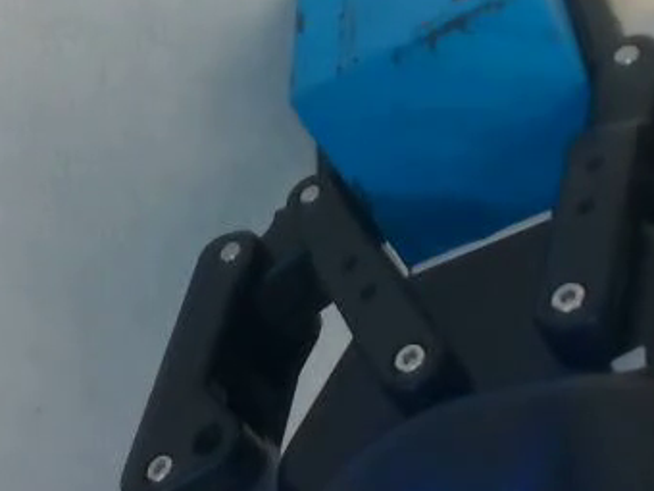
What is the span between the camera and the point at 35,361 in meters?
0.321

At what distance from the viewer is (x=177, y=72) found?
264mm

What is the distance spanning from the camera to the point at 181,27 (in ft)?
0.843

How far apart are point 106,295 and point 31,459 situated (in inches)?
2.74

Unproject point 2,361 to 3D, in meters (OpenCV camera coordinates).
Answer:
(-0.088, 0.031, 0.321)

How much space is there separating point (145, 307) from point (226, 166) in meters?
0.051

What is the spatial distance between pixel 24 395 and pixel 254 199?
0.097 metres

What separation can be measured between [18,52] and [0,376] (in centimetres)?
10.3

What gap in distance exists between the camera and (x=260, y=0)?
0.252 m

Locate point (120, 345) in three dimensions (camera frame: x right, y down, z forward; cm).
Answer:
(-5.6, 2.7, 31.7)

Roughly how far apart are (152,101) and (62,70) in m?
0.021

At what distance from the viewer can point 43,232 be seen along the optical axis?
0.962 ft

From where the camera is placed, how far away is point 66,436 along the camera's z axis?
1.112 ft

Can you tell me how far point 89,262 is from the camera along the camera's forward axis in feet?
0.981

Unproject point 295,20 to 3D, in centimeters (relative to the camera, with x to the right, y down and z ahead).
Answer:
(-0.7, -4.9, 25.4)

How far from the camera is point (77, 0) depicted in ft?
0.832

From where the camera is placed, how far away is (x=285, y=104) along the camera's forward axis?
268 mm
